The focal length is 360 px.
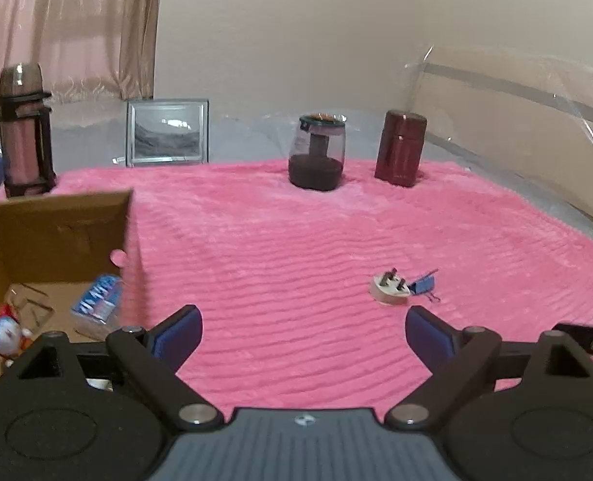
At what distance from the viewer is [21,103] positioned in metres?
0.52

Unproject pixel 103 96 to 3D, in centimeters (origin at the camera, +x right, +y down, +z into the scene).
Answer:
(-112.7, -82.0, 176.6)

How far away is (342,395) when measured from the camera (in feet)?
1.08

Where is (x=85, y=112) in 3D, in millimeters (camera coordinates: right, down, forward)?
(-1003, -592, 1429)

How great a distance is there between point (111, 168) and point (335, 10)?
118.4 centimetres

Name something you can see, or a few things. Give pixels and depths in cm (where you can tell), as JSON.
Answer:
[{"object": "pink blanket", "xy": [294, 225], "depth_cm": 61.8}, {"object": "blue floss-pick box", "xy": [98, 299], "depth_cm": 36.1}, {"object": "glass jar", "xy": [316, 152]}, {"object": "blue binder clip", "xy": [425, 285], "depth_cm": 49.3}, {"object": "dark red canister", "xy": [400, 147], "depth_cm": 85.2}, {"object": "cardboard box", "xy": [66, 225], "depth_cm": 38.1}]

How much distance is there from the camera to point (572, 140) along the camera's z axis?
92.4cm

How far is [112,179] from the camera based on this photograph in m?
0.70

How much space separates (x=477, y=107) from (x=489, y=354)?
1.54 metres

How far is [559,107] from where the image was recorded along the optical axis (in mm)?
959

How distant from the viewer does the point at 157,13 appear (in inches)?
43.51

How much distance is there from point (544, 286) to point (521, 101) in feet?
3.08

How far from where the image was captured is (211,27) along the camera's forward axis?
3.964 feet

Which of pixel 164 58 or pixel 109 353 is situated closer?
pixel 109 353

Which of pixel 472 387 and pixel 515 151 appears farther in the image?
pixel 515 151

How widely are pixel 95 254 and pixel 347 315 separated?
0.33 m

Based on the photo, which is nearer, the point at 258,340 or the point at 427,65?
the point at 258,340

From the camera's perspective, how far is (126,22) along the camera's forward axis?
5.193 feet
